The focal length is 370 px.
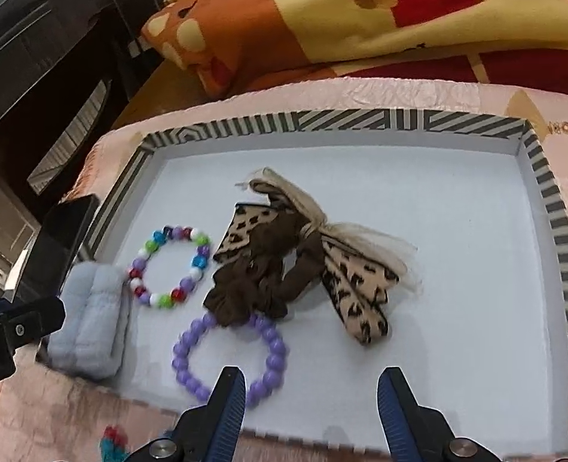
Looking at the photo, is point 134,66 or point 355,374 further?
point 134,66

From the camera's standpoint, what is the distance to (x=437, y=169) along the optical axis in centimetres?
25.8

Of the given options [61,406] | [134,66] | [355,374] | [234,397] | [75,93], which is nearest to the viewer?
[234,397]

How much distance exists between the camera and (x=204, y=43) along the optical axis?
1.046ft

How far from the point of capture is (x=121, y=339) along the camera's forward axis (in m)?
0.227

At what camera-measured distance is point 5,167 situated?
14.28 inches

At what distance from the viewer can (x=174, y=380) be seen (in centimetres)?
20.8

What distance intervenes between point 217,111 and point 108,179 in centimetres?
13.7

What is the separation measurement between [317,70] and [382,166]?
132 mm

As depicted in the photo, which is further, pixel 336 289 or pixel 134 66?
pixel 134 66

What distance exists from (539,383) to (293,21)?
1.070 feet

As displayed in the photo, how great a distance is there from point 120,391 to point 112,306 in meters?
0.058

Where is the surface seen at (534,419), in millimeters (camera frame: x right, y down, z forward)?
(130, 93, 140)

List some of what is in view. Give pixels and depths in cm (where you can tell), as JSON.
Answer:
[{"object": "brown scrunchie", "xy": [257, 287], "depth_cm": 20.7}, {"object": "leopard-print bow", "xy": [356, 295], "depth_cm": 19.4}, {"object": "purple bead bracelet", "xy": [231, 356]}, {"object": "multicolored bead bracelet", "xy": [168, 273]}]

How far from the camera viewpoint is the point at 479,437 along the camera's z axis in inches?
5.72

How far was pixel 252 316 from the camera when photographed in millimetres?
213

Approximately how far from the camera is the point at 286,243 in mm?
221

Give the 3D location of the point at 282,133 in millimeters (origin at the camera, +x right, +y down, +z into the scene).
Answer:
(-2, -81, 301)
